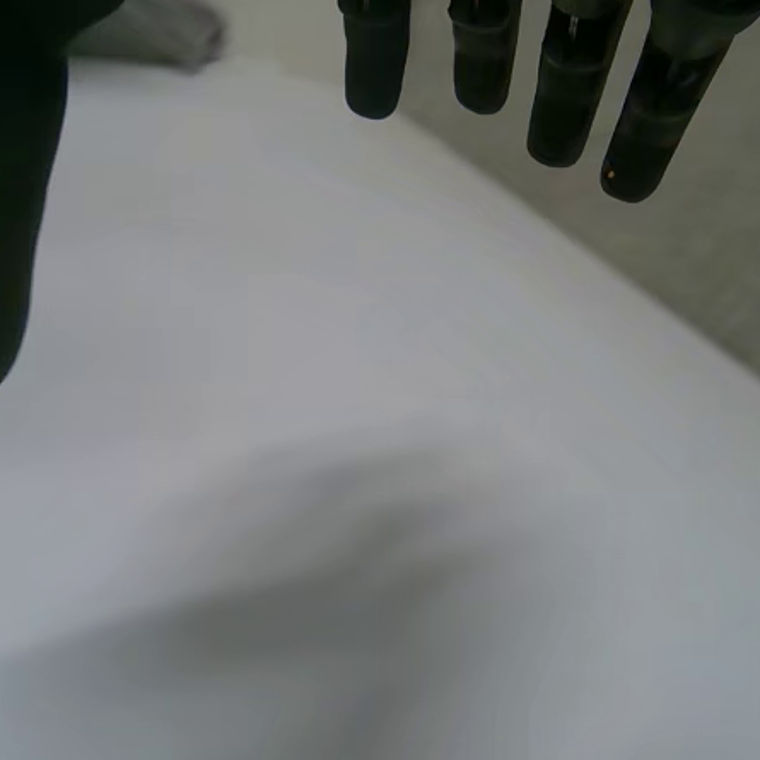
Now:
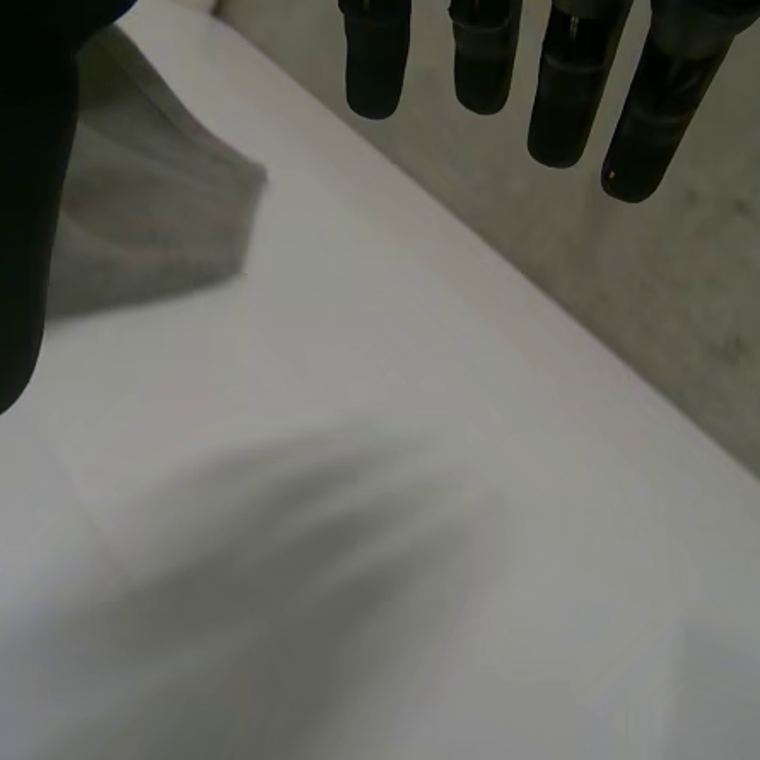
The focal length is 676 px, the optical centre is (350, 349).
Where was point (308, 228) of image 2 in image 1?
[490, 306]
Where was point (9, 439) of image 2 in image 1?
[248, 562]
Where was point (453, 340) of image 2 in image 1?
[657, 425]
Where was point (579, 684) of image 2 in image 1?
out of view
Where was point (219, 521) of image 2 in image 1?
[461, 656]
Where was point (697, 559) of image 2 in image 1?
out of view
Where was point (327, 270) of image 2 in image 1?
[516, 352]
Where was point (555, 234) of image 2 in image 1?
[749, 298]
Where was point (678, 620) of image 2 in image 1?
out of view
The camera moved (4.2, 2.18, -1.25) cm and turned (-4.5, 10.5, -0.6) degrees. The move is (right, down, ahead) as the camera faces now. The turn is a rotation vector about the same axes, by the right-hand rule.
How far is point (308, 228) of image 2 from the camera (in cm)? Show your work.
In image 1: (490, 306)
Lens distortion: small
Without the rotation = (490, 306) rotated by (4.5, -10.5, 0.6) degrees = (365, 254)
Shift in x = 365 - 308 = 57 px
Pixels from centre = 365 - 350 = 15 px
Depth = (focal length * move right - pixels from centre * move ahead) / shift = (676 * 4.2 - 15 * (-1.25)) / 57 = (2839.2 - (-18.75)) / 57 = 2857.95 / 57 = 50.1 cm
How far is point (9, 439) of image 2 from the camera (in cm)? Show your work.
In image 1: (248, 562)
Lens distortion: small
Without the rotation = (248, 562) rotated by (4.5, -10.5, 0.6) degrees = (118, 511)
Shift in x = 118 - 9 = 109 px
Pixels from centre = 118 - 350 = -232 px
Depth = (focal length * move right - pixels from centre * move ahead) / shift = (676 * 4.2 - (-232) * (-1.25)) / 109 = (2839.2 - 290) / 109 = 2549.2 / 109 = 23.4 cm
